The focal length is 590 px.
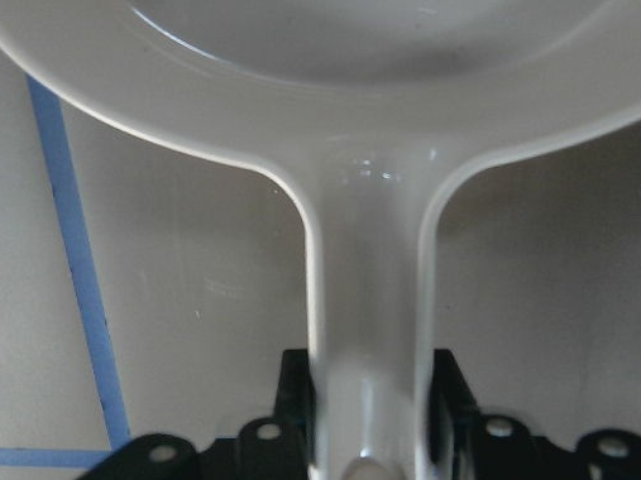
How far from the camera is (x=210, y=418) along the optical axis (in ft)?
0.791

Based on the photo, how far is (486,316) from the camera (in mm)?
216

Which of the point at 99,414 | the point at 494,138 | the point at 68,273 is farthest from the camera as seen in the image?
the point at 99,414

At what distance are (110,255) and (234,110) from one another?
0.088m

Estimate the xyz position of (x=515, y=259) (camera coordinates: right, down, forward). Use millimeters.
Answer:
(69, 7, 208)

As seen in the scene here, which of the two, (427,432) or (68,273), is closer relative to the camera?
(427,432)

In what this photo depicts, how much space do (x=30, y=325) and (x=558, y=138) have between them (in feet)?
0.665

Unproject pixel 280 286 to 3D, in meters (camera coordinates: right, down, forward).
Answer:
(-0.015, 0.017, 0.218)

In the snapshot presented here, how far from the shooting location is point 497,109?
15.9 cm

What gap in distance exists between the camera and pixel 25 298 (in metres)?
0.229

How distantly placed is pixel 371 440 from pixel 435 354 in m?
0.028

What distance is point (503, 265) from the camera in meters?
0.209

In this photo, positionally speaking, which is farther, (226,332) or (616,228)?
(226,332)

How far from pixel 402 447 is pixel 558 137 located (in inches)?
3.35

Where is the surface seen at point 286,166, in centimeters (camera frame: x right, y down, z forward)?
(-0.8, -1.8, 14.7)

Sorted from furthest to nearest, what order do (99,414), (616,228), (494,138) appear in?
(99,414), (616,228), (494,138)

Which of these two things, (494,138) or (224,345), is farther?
(224,345)

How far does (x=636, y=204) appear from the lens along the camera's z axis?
198mm

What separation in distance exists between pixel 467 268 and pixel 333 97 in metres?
0.078

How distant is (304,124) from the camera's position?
162mm

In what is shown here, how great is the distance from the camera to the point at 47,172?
21.1cm

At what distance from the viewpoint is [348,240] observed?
149 millimetres

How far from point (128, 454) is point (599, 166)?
0.168m
